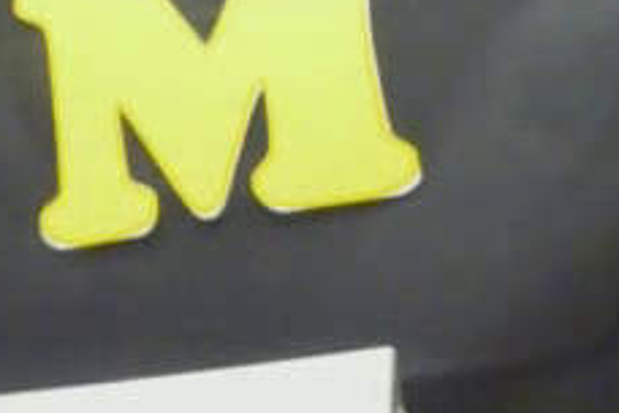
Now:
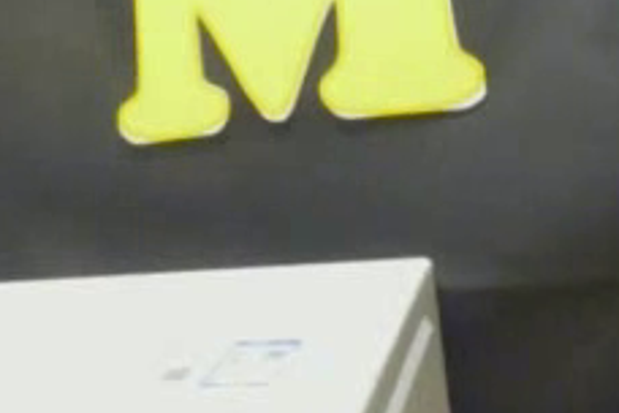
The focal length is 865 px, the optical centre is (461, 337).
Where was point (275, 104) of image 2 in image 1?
[206, 201]
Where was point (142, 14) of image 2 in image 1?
[61, 111]
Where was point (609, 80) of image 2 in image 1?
[541, 156]
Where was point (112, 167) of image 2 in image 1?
[35, 275]
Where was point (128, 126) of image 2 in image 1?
[52, 230]
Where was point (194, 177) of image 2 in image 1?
[122, 283]
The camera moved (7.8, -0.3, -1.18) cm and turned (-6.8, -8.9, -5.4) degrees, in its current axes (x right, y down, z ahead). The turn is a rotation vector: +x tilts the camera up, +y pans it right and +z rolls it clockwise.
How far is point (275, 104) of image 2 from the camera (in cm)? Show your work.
Same point in image 1: (206, 201)
Lens distortion: too large to triangulate
Depth ~ 78.1 cm
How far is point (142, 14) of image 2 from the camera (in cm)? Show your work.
Same point in image 1: (61, 111)
Lens distortion: too large to triangulate
Depth ~ 75.0 cm
